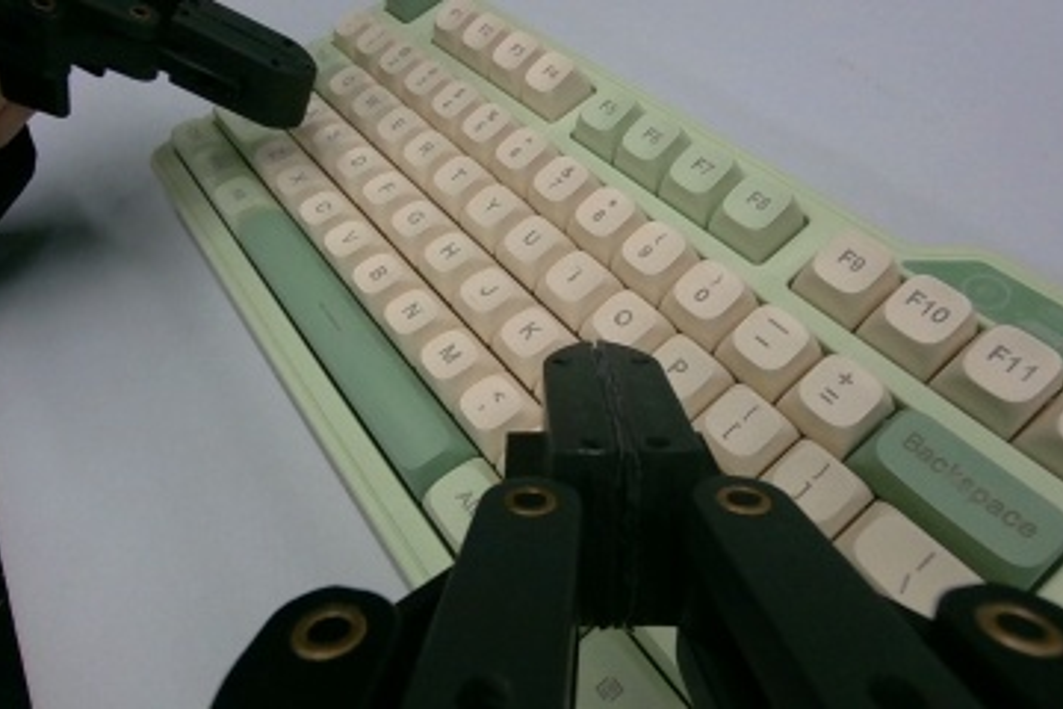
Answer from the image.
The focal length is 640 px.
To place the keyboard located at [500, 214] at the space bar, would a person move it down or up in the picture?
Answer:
Down.
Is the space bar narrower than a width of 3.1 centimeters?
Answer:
Yes.
